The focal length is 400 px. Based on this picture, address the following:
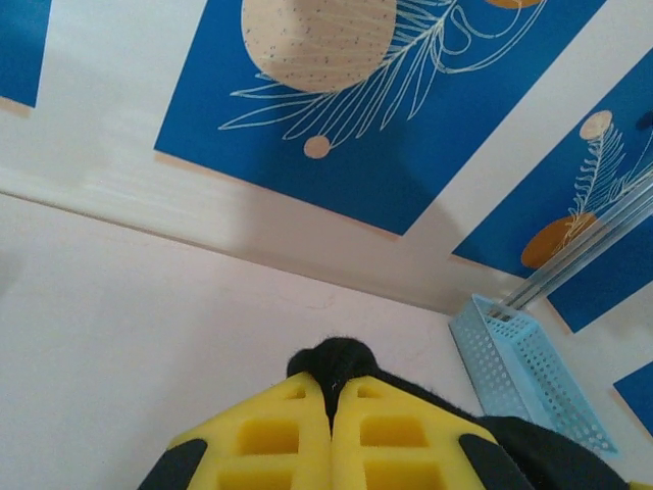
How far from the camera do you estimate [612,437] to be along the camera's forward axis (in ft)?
2.33

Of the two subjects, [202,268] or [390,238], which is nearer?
[202,268]

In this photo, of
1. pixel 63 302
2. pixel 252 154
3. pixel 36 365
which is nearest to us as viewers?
pixel 36 365

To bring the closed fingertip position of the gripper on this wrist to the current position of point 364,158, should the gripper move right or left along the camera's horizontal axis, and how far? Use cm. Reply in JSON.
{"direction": "right", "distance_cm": 5.2}

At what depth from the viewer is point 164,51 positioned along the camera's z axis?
0.42 metres

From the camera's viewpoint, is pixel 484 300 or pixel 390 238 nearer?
pixel 390 238

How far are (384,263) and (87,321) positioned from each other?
48.0cm

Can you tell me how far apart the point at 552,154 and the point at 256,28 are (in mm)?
498

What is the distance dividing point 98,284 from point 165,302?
78 millimetres

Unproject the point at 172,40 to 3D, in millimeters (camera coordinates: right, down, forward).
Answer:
(-161, -214, 416)

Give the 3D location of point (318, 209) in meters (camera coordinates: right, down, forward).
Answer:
(-0.013, -0.053, 0.617)

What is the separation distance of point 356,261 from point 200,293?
0.943ft

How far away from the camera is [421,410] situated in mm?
71

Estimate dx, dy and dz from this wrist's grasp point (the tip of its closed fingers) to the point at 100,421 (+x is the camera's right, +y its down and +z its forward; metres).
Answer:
(-0.212, 0.129, 0.276)

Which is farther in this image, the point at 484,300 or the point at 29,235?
the point at 484,300

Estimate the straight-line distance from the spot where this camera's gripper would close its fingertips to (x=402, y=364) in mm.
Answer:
599

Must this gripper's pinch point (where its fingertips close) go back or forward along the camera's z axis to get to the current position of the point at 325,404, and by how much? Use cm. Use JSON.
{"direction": "back", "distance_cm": 1.9}

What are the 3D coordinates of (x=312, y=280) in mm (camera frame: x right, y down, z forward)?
(-24, 61, 687)

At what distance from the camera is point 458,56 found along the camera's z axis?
0.50 m

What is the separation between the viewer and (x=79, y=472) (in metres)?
0.34

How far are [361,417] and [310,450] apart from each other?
1.3cm

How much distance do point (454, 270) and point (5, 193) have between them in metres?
0.73

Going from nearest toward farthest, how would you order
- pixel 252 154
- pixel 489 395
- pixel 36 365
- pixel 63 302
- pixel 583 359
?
pixel 36 365 → pixel 63 302 → pixel 252 154 → pixel 489 395 → pixel 583 359

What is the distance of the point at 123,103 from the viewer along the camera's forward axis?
449 millimetres

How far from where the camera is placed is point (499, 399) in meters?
0.66

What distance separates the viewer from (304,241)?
0.66m

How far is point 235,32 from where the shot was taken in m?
0.42
